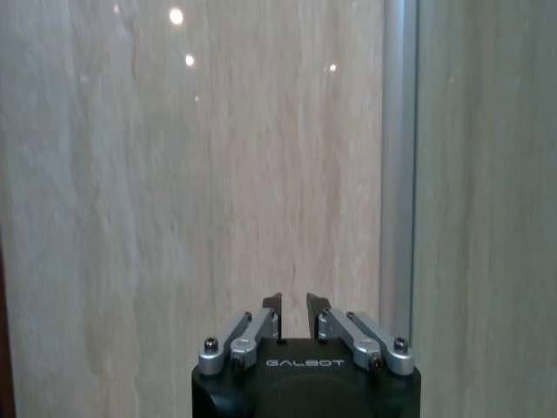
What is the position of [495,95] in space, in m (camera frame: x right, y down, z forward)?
(0.336, -0.140, 0.438)

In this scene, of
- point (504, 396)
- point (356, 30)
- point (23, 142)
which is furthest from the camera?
point (504, 396)

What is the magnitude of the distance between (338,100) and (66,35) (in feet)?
1.182

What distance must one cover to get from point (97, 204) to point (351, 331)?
0.353m

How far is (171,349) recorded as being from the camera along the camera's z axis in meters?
0.393

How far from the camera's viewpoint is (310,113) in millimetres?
415

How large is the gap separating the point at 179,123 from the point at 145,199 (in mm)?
89

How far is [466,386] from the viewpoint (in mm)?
474

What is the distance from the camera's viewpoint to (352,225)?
44.3 centimetres

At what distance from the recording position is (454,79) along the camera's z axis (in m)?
0.422

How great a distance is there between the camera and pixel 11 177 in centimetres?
33.5

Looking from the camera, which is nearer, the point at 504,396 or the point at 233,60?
the point at 233,60

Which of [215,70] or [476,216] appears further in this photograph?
[476,216]

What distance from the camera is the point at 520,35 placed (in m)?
0.439

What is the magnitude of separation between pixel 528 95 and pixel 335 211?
34.3 centimetres

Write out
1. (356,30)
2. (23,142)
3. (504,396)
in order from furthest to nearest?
(504,396) > (356,30) > (23,142)

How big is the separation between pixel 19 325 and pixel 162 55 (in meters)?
0.308

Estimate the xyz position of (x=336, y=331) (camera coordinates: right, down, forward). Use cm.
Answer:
(3.1, 4.9, 15.7)

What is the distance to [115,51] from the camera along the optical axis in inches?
13.91

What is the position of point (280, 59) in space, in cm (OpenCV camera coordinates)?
(-0.2, -16.5, 40.0)

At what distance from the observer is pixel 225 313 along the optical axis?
406mm

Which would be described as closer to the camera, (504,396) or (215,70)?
(215,70)

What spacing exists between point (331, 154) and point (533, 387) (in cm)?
48.5
